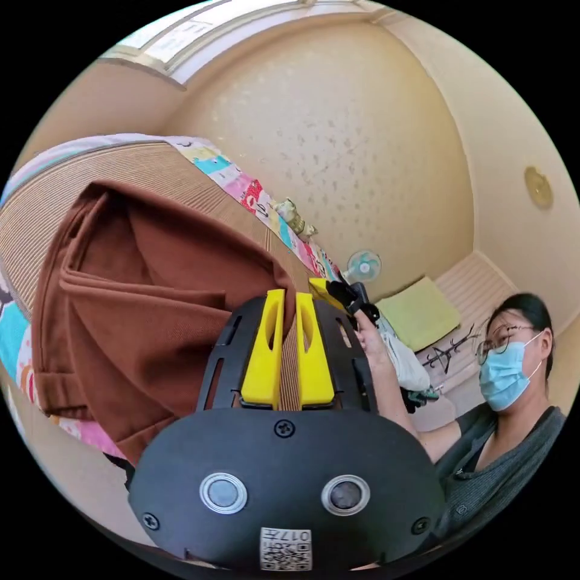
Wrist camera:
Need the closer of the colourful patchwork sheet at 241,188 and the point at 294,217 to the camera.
colourful patchwork sheet

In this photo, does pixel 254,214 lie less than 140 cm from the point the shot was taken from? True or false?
true

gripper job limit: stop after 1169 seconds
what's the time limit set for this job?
1169 seconds

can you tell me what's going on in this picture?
a person in a face mask is holding a black gripper with yellow jaws up to a brown piece of clothing lying on a striped mat.

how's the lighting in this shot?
it's bright, with daylight coming in from a window at the top left.

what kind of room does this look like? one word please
bedroom

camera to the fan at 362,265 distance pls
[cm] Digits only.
183

